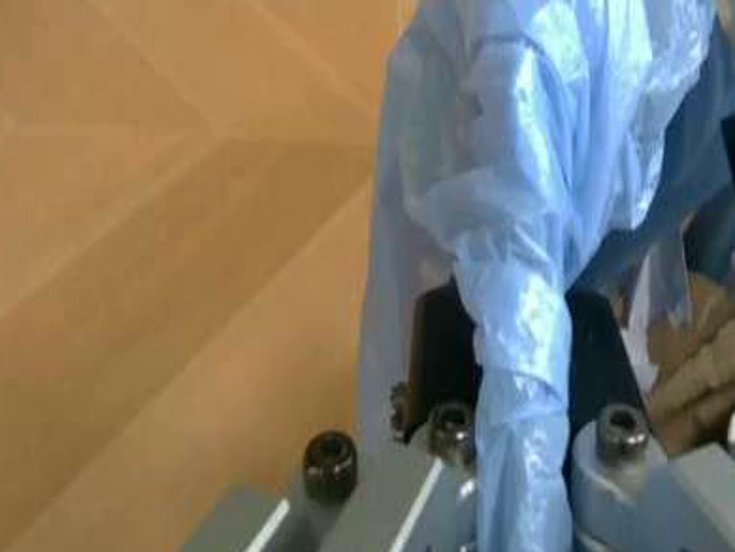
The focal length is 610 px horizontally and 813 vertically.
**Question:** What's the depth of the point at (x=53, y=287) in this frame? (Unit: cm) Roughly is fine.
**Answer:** 58 centimeters.

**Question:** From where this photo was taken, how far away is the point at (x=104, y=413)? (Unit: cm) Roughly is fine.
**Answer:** Approximately 53 centimeters.

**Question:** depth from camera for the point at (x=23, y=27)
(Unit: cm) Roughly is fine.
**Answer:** Around 73 centimeters.

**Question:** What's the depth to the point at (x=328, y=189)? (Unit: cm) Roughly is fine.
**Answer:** Looks like 66 centimeters.

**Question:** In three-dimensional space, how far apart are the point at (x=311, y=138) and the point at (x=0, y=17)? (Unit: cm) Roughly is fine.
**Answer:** That's roughly 36 centimeters.

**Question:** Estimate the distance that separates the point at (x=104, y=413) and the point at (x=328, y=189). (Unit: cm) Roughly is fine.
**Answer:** I'd say 26 centimeters.

